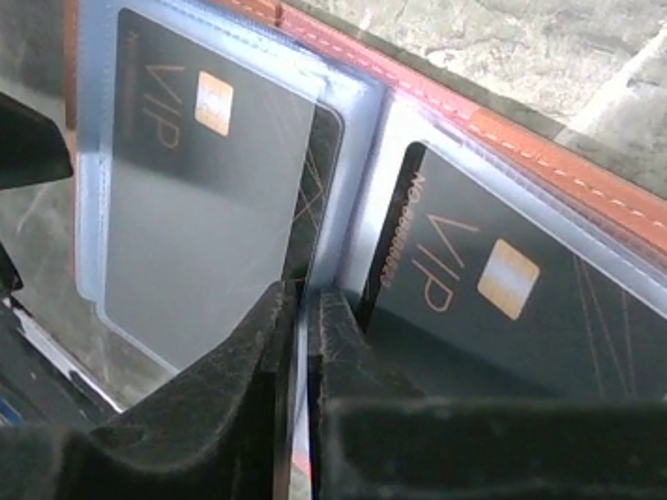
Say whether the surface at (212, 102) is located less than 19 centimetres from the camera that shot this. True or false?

true

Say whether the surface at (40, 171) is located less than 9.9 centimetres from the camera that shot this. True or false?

false

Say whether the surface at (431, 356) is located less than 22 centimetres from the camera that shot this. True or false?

true

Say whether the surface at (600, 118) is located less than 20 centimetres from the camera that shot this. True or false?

true

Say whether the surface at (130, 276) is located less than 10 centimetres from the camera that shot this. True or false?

false

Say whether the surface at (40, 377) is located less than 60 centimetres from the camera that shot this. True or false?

true

